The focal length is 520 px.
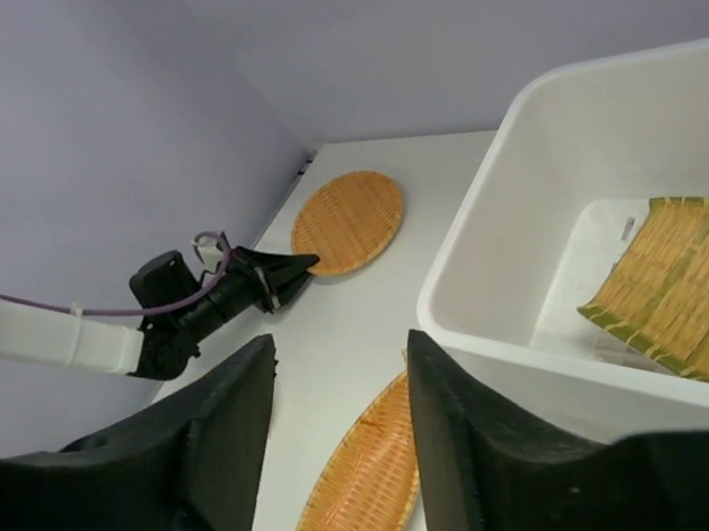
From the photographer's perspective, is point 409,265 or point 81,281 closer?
point 409,265

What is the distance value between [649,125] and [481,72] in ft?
0.917

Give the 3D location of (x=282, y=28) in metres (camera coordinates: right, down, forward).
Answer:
(-0.109, -0.362, 0.790)

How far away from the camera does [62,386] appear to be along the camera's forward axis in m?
0.782

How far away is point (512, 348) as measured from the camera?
0.311m

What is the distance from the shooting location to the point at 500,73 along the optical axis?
25.59 inches

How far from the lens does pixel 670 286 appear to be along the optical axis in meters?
0.392

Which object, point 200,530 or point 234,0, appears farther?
point 234,0

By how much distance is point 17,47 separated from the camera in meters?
0.699

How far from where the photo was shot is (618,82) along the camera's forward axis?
1.374 feet

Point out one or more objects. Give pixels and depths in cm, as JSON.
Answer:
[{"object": "leaf-shaped plate", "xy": [357, 509], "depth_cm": 47.1}]

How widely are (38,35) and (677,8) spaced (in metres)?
0.778

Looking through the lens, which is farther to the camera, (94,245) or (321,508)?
(94,245)

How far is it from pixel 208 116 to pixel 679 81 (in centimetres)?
72.6

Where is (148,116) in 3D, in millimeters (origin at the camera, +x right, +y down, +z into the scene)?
(-330, -238, 830)

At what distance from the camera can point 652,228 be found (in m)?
0.427

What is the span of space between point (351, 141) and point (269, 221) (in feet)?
0.703

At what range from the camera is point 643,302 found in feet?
1.299
